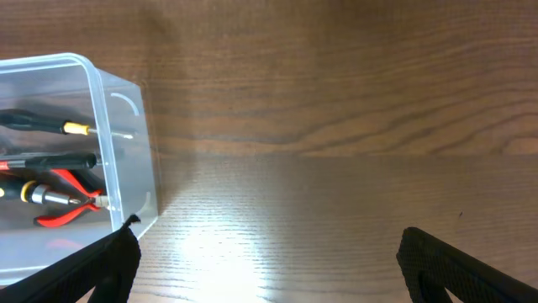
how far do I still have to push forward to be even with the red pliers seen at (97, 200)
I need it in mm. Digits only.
188
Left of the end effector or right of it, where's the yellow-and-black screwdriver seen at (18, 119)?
left
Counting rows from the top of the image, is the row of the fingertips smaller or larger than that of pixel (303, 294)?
smaller
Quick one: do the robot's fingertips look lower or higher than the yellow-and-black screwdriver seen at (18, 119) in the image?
lower
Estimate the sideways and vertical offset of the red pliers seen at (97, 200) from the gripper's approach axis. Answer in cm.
left by 19.7, down by 11.3
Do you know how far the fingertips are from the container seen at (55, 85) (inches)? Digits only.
13.7
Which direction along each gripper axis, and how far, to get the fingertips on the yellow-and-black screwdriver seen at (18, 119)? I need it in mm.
left by 286, down by 25, forward by 222
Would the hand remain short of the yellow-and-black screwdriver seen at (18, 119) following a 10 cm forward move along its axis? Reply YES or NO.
YES
